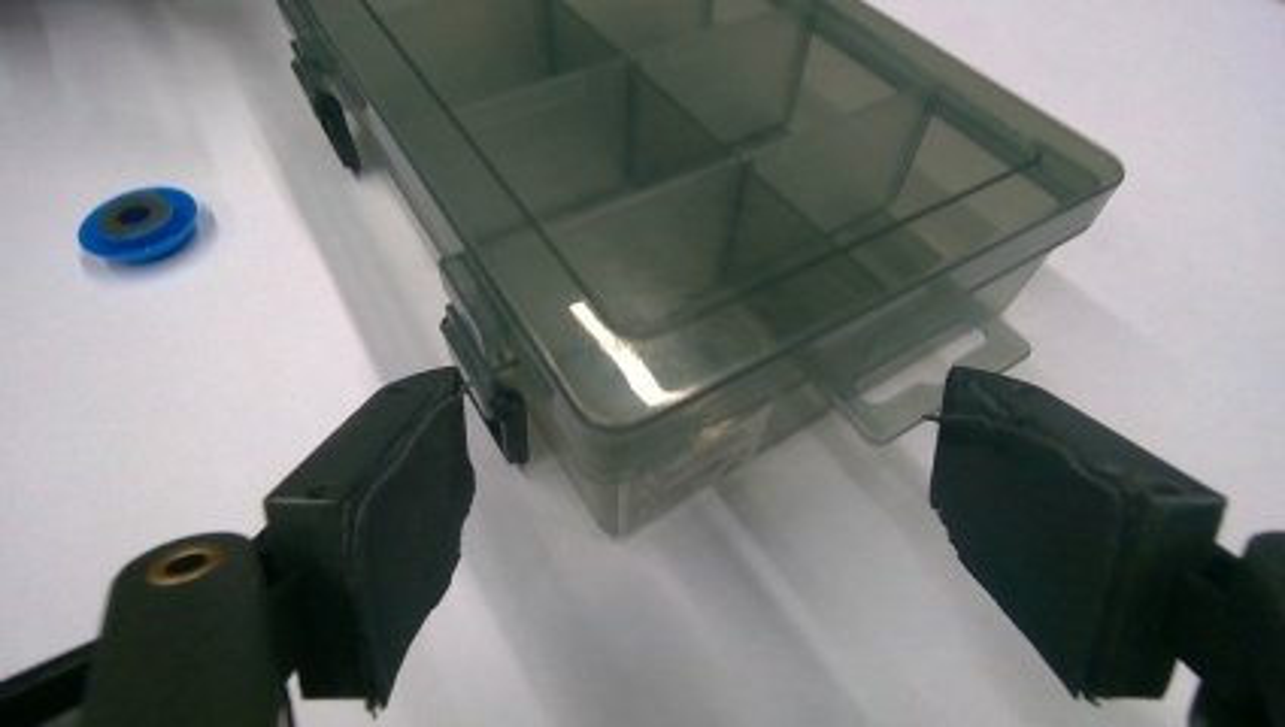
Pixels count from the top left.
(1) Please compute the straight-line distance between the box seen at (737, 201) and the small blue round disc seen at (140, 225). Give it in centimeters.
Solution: Around 16.0 cm, point to point.
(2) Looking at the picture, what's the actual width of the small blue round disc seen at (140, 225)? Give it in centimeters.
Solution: 2.9 cm or so.
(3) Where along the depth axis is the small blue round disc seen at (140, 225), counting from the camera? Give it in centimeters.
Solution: 17.7 cm or so.
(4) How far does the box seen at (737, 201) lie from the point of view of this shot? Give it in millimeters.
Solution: Roughly 141 mm.
